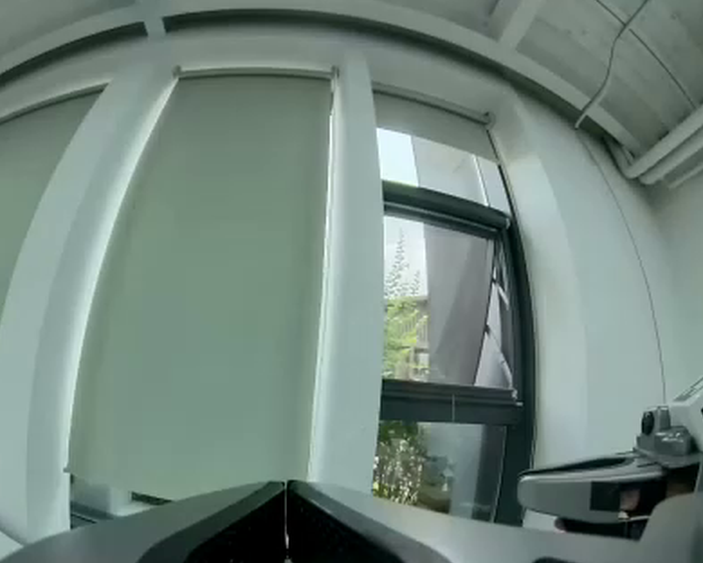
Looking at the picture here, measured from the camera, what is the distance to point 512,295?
1.269 m

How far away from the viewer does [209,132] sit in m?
1.054

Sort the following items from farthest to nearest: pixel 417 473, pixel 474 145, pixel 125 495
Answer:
pixel 474 145 → pixel 417 473 → pixel 125 495

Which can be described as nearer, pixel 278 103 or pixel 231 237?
pixel 231 237

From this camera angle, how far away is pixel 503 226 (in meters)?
1.402

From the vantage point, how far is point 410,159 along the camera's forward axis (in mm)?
1462

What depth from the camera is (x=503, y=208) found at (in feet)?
4.683

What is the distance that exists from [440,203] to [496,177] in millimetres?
451

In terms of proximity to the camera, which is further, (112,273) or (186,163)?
(186,163)

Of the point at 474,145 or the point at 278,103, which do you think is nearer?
the point at 278,103

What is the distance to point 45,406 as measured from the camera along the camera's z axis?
17.21 inches

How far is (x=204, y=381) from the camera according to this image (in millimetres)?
700

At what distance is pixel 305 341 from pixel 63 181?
3.506 ft

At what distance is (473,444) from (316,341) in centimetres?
105.5

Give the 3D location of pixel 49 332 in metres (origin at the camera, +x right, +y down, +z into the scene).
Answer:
(-0.903, 0.097, 0.505)

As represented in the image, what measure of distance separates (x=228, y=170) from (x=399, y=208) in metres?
0.769

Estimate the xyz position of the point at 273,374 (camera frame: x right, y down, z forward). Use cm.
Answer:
(-23.1, 27.6, 75.7)

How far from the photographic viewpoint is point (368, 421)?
602mm

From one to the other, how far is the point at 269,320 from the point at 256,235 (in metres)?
0.306

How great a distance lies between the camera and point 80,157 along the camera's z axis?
708mm

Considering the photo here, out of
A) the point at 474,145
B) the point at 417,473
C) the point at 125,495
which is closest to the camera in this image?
the point at 125,495

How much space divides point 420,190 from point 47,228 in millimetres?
1523

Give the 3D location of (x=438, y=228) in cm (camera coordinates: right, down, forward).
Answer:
(44.8, -27.8, 145.6)
